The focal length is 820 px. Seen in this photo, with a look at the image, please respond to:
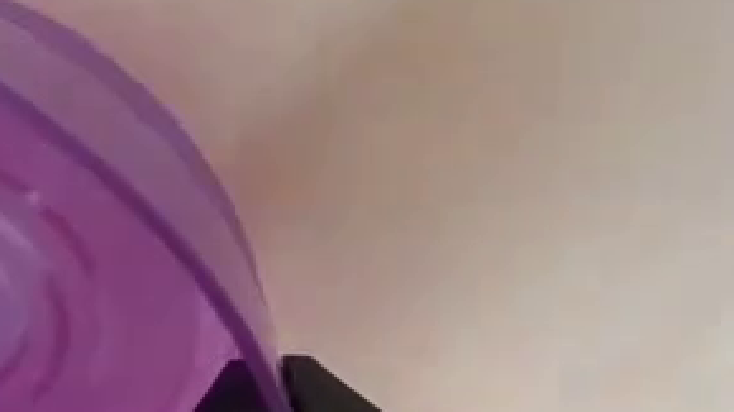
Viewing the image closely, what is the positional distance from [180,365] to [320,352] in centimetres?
2.3

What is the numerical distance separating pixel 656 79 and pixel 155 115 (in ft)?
0.228

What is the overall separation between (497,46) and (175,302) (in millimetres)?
58

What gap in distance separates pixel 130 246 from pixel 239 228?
0.017 meters

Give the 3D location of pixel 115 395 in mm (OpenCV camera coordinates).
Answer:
(-41, 31, 128)

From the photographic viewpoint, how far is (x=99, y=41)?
0.105 metres

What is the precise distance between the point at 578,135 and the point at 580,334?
1.38 inches

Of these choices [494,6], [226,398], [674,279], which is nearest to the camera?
[226,398]

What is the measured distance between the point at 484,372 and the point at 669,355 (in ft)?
0.101

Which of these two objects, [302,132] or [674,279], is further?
[674,279]

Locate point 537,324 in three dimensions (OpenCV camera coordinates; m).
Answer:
(0.027, 0.019, 0.139)

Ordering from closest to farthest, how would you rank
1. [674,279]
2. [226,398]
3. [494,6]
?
[226,398] < [494,6] < [674,279]

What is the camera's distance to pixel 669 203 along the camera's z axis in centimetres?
13.4

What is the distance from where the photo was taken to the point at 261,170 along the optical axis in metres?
0.118

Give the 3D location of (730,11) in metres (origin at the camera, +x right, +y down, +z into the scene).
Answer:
(0.047, -0.026, 0.123)

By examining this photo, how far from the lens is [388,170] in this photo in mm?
122

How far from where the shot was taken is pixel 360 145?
120 mm

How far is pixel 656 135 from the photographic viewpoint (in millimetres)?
129

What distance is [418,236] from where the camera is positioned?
0.419ft

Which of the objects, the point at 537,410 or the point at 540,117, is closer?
the point at 540,117

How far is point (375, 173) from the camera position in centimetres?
12.2

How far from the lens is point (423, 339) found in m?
0.136

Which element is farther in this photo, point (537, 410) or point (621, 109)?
point (537, 410)
